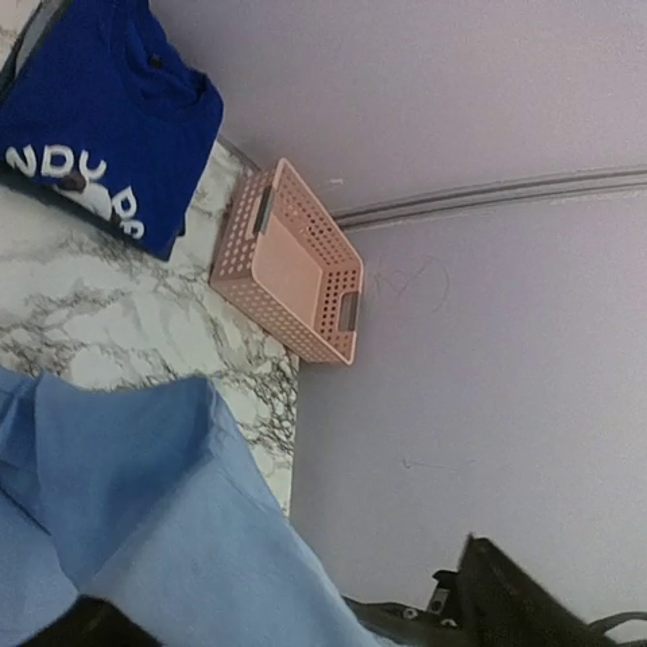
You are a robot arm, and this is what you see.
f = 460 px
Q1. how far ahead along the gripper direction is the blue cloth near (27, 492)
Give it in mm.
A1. About 175 millimetres

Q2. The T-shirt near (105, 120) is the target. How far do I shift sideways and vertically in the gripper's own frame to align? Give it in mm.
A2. Left by 189 millimetres, up by 115 millimetres

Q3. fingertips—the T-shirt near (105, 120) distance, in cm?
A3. About 40.6 centimetres

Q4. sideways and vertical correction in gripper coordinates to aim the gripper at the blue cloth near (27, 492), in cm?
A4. Left by 24.7 centimetres, down by 17.5 centimetres

